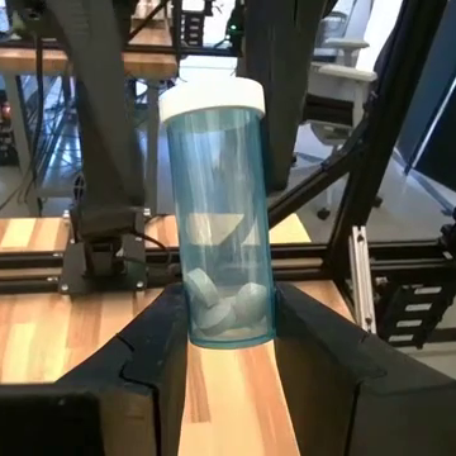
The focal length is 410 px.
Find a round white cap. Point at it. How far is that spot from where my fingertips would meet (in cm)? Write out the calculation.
Where the fingertips would meet: pixel (227, 303), depth ~ 11.0 cm
Round white cap: pixel (223, 93), depth ~ 9.2 cm
Ahead = object depth - fingertip depth = 9.2 - 11.0 = -1.8 cm
Right of the fingertips ~ -0.2 cm
Down from the fingertips ~ -5.0 cm
Total distance = sqrt(ahead**2 + right**2 + down**2) = sqrt((-1.8)**2 + (-0.2)**2 + (-5.0)**2) = 5.3 cm
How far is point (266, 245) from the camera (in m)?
0.10
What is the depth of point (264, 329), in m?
0.10
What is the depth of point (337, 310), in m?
0.60
